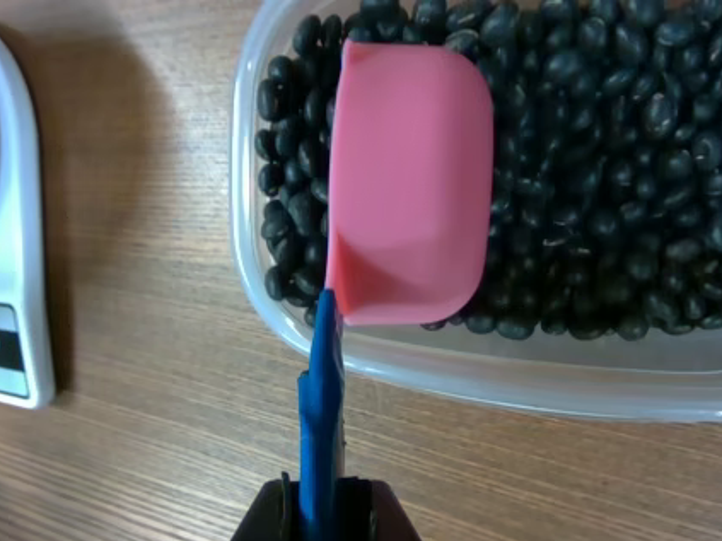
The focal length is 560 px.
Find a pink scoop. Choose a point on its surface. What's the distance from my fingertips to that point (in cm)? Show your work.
Where the fingertips would meet: at (329, 509), depth ≈ 9.5 cm
Pink scoop: at (410, 168), depth ≈ 12.7 cm
Forward = object depth - fingertip depth = 12.7 - 9.5 = 3.2 cm
Right of the fingertips ≈ 1.9 cm
Down from the fingertips ≈ -6.7 cm
Distance = sqrt(forward^2 + right^2 + down^2) = sqrt(3.2^2 + 1.9^2 + (-6.7)^2) = 7.7 cm
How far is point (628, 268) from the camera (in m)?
0.15
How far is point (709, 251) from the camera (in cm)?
14.9
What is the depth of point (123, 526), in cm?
31.2
